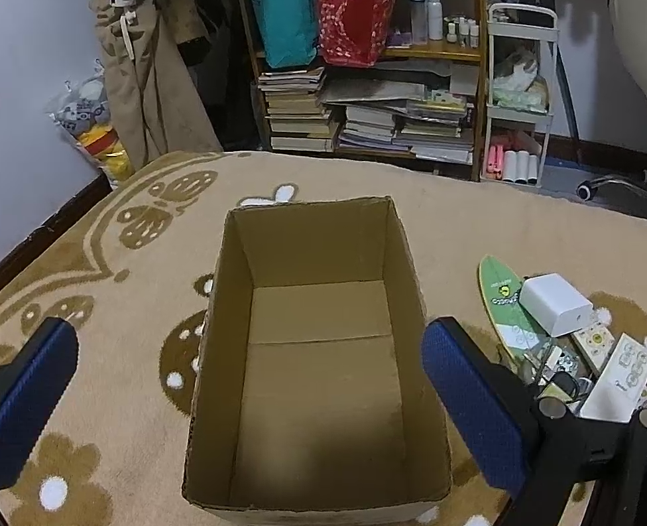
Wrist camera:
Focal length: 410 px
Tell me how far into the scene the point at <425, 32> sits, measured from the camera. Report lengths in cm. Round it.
99
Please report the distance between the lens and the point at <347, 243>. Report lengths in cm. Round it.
37
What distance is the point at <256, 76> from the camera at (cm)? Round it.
111
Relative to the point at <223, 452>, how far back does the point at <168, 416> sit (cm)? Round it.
6
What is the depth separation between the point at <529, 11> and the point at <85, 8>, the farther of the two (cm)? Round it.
22
